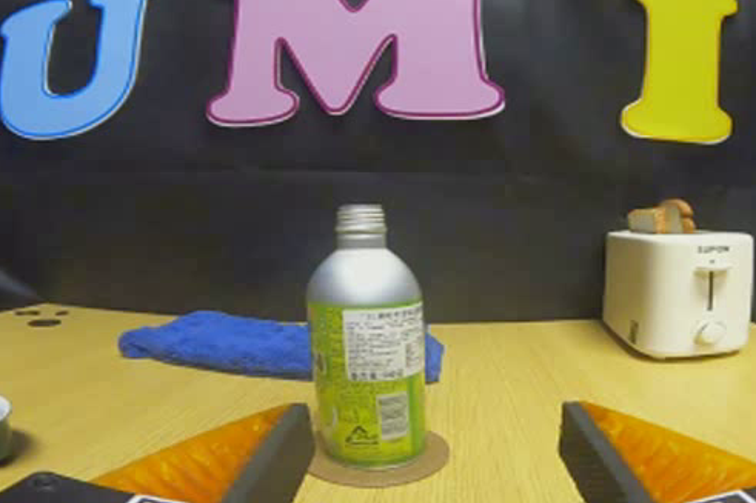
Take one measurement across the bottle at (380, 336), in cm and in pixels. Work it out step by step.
Real size ≈ 6.6 cm
Edges: (308, 341), (426, 333)
Size in pixels = √((426 − 308)² + (341 − 333)²) = 118 px
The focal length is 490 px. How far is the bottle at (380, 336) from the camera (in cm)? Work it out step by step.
Depth = focal length × real size / size in pixels = 490 × 6.6 / 118 = 27.4 cm
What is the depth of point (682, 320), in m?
0.453
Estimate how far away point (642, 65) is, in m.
0.568
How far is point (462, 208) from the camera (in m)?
0.605
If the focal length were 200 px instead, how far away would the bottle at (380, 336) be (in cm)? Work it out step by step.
Depth = focal length × real size / size in pixels = 200 × 6.6 / 118 = 11.2 cm
